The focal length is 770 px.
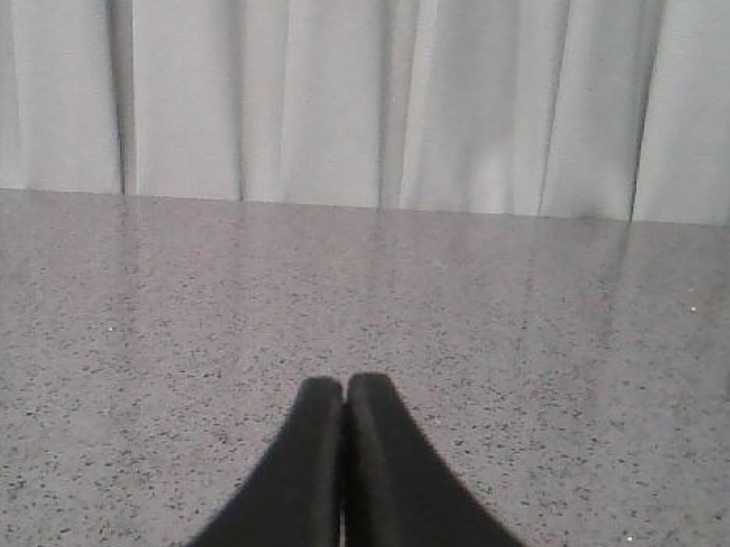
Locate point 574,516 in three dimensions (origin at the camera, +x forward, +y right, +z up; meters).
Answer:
(0.324, 0.085, -0.099)

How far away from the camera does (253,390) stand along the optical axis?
1.317 ft

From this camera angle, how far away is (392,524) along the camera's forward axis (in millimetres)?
75

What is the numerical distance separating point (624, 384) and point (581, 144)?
37.0 centimetres

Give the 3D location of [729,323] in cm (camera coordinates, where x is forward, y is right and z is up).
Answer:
(53.2, 24.6, -3.3)

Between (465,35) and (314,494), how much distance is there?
686 millimetres

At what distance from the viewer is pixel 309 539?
7.2 cm

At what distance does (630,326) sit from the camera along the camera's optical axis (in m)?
0.52

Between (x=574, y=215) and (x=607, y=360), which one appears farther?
(x=574, y=215)

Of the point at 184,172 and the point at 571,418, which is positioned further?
the point at 184,172

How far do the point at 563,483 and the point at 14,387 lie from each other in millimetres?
268

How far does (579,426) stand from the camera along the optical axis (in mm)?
391

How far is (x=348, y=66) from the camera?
0.71 meters

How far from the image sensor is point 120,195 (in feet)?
2.44

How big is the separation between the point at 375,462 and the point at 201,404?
1.020ft

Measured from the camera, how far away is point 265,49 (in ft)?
2.38

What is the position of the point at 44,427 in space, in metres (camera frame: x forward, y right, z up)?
(0.356, -0.147, -0.071)

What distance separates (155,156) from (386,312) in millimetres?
343

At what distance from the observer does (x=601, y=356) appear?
470 millimetres

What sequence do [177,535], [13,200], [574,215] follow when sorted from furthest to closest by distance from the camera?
[574,215], [13,200], [177,535]

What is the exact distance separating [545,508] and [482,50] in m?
0.50

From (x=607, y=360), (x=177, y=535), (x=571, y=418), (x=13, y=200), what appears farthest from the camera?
(x=13, y=200)

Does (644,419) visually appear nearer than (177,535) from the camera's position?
No
